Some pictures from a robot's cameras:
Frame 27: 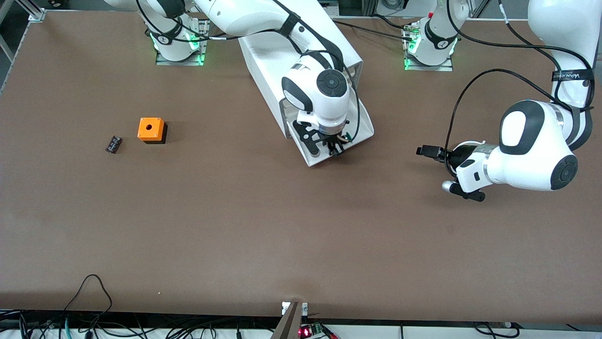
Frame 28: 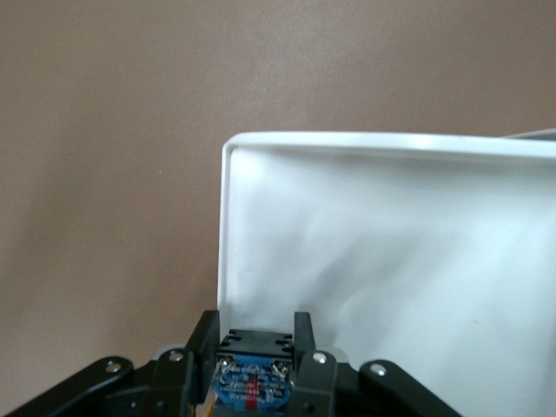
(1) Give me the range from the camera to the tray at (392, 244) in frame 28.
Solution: 6.6 in
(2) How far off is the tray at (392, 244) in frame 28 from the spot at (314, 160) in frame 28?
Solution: 2.3 in
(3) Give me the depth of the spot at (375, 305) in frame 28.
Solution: 6.7 in
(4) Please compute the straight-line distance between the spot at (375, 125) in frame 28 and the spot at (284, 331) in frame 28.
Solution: 6.0 in
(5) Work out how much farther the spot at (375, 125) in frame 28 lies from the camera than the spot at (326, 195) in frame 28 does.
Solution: 2.6 in
